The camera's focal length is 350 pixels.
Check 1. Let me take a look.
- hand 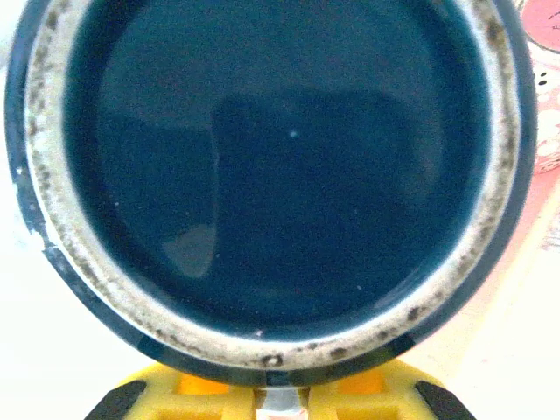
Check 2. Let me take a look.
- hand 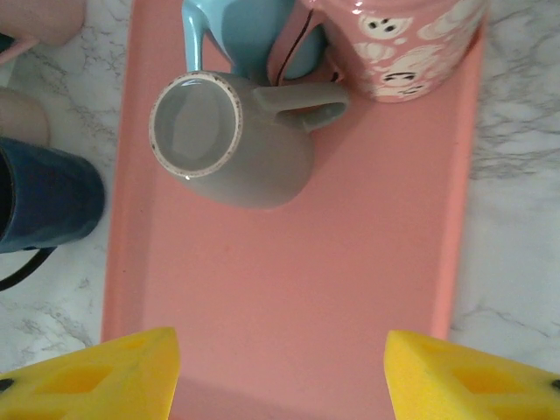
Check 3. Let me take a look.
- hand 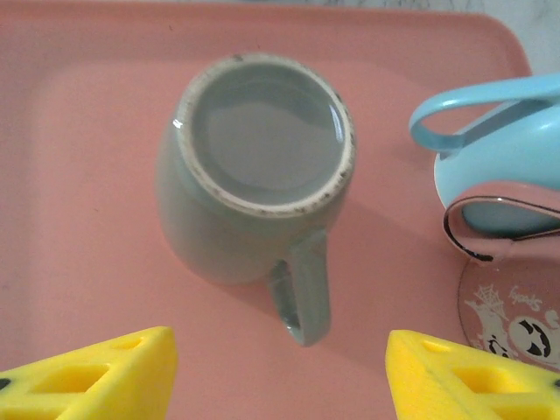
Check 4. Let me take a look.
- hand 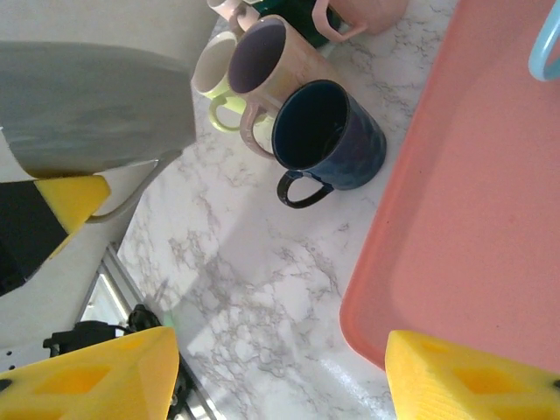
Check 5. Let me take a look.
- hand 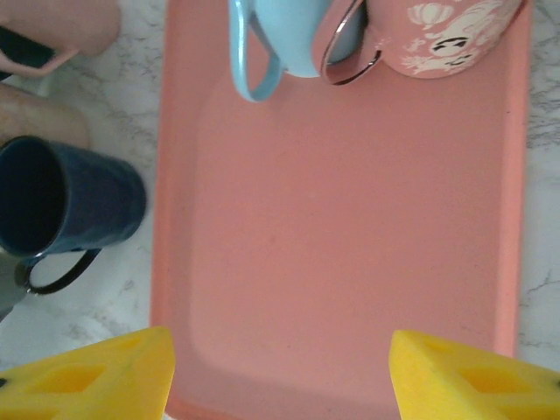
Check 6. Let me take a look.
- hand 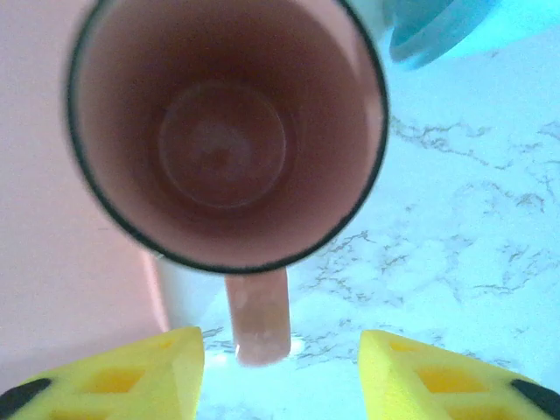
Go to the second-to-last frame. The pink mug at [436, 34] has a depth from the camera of 177 millimetres.
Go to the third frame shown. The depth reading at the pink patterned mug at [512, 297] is 174 millimetres.
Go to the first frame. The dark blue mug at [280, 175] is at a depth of 58 millimetres.
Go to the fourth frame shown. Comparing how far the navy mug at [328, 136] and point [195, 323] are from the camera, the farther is point [195, 323].
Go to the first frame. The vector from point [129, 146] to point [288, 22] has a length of 32 millimetres.
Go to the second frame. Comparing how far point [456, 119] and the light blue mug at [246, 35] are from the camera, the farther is point [456, 119].
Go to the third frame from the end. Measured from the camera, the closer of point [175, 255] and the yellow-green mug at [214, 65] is the yellow-green mug at [214, 65].
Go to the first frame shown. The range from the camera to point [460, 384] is 239 millimetres.
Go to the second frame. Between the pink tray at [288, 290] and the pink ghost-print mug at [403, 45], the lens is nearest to the pink ghost-print mug.
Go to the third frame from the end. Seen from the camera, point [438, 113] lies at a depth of 323 millimetres.
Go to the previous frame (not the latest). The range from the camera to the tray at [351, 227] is 250 millimetres.
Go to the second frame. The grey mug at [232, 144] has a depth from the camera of 161 millimetres.
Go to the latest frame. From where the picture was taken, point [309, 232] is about 109 millimetres away.
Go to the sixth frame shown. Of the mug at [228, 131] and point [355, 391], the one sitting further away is point [355, 391].
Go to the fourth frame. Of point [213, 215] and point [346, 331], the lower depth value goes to point [346, 331].
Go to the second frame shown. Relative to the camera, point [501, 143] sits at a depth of 220 millimetres.
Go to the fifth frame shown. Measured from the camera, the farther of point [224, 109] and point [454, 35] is point [224, 109].
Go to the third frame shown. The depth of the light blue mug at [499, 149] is 181 millimetres.
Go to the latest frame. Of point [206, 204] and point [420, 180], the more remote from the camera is point [420, 180].
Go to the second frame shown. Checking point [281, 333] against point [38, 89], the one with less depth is point [281, 333].
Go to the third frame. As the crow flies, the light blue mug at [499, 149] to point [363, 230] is 84 millimetres.
